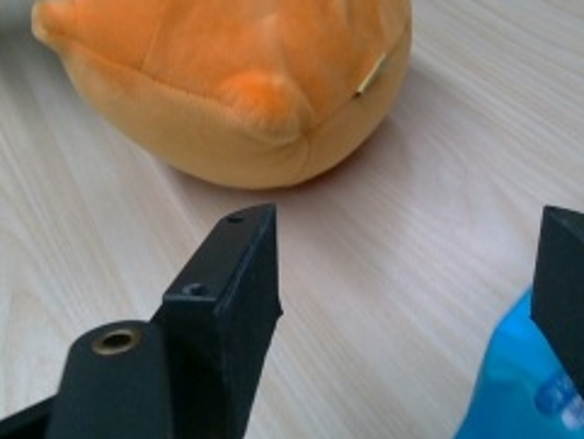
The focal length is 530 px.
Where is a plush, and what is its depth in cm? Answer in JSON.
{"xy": [243, 47], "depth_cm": 17.7}
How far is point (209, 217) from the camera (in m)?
0.23
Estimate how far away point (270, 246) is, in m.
0.09
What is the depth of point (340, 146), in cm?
21.0
